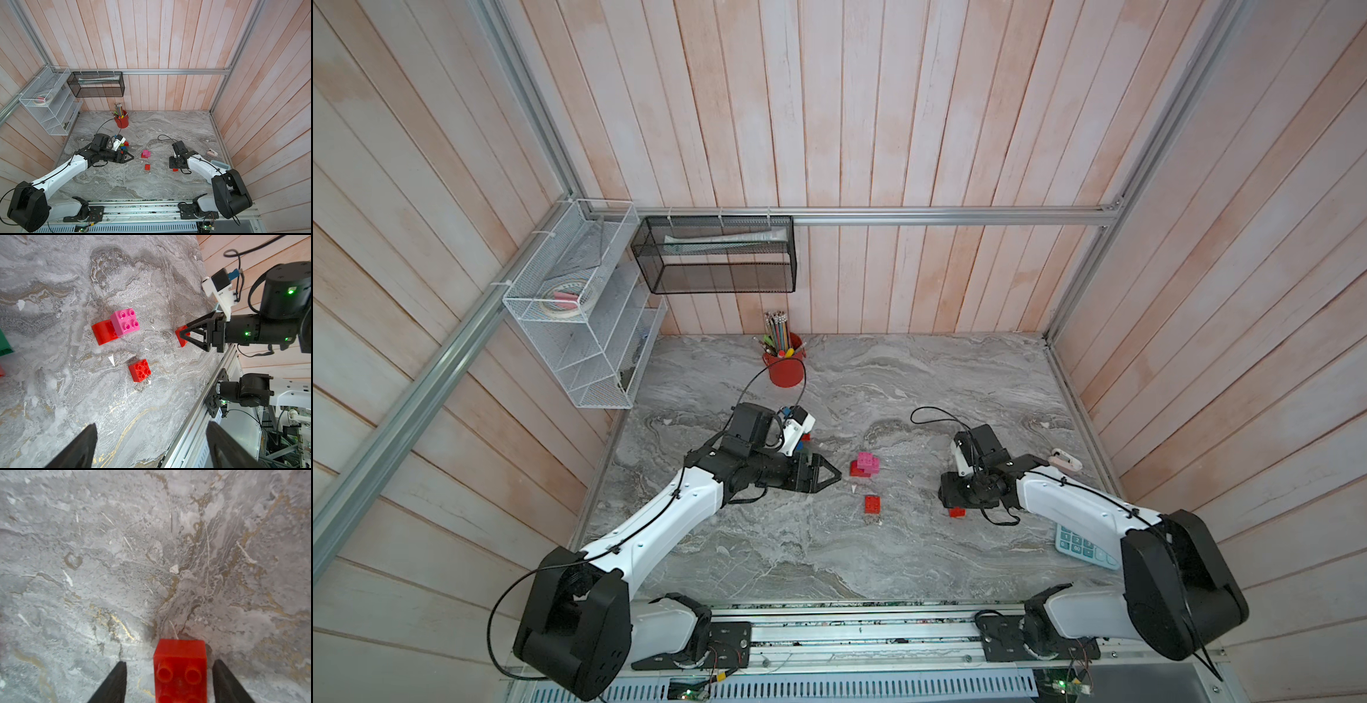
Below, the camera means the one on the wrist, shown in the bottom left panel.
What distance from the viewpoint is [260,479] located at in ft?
0.29

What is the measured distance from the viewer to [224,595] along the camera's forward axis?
0.10m

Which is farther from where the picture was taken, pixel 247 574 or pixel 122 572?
pixel 122 572

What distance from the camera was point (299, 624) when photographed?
0.10m

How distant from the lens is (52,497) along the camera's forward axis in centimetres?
12.3

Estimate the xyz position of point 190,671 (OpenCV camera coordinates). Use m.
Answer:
(0.021, 0.046, 0.096)

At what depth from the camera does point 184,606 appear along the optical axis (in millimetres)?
112

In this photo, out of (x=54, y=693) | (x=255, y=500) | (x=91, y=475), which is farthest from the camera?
(x=54, y=693)

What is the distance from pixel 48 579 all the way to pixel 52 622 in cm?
3.3

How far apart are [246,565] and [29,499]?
16.1cm

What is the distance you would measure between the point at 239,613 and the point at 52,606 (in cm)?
14.1

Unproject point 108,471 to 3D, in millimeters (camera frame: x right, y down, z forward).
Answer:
(-31, -72, 109)

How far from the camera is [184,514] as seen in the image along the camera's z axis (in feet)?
0.33

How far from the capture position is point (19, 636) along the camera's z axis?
0.15m

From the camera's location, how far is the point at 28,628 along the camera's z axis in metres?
0.15

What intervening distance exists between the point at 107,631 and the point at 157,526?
82mm

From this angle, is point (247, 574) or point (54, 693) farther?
point (54, 693)

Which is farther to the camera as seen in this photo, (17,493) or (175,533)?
(17,493)

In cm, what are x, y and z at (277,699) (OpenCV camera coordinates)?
(8.4, 7.2, 10.6)

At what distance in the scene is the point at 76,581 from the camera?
0.13 meters

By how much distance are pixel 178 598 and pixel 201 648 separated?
33 mm

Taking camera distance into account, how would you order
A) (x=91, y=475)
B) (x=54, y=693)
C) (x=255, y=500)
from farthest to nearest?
(x=54, y=693) → (x=91, y=475) → (x=255, y=500)
